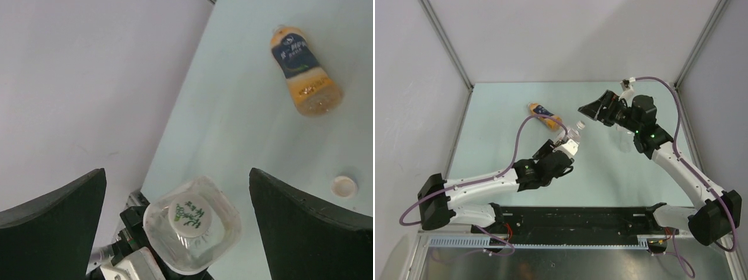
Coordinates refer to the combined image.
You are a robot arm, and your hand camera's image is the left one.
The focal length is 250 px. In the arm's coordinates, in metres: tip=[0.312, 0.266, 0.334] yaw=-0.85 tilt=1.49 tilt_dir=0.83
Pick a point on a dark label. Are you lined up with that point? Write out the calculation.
Dark label: pixel (302, 69)
Where the gripper would land if lowered straight down: (371, 237)
Offset right in the image: about 0.014 m (measured in the arm's xy plane; from this camera angle, the point appears left of the landing spot)
Offset up in the image: about 0.250 m
Image right, in the arm's axes = (cos(yaw), sin(yaw)) = (cos(-0.85), sin(-0.85)) = (0.660, -0.751)
Image up, in the arm's axes = (-sin(yaw), cos(yaw)) = (0.751, 0.660)
Move = offset right * image right + offset up * image up = 0.014 * (0.660, -0.751) + 0.250 * (0.751, 0.660) = (0.197, 0.154) m
Goal = tip + move = (0.312, 0.266) + (0.197, 0.154) = (0.509, 0.420) m
Distance to move = sqrt(0.197^2 + 0.154^2) = 0.250 m
Lined up (within 0.02 m)? 0.250 >= 0.02, so no
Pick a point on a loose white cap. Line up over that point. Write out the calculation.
Loose white cap: pixel (344, 186)
Where the gripper would land if lowered straight down: (371, 237)
Offset right in the image: about -0.008 m
Offset up in the image: about 0.071 m
Image right, in the arm's axes = (cos(yaw), sin(yaw)) = (cos(-0.85), sin(-0.85)) = (0.660, -0.751)
Image up, in the arm's axes = (-sin(yaw), cos(yaw)) = (0.751, 0.660)
Move = offset right * image right + offset up * image up = -0.008 * (0.660, -0.751) + 0.071 * (0.751, 0.660) = (0.048, 0.053) m
Goal = tip + move = (0.312, 0.266) + (0.048, 0.053) = (0.360, 0.319) m
Distance to move = sqrt(0.048^2 + 0.053^2) = 0.072 m
Lined up to begin with (within 0.02 m)? 0.072 >= 0.02, so no
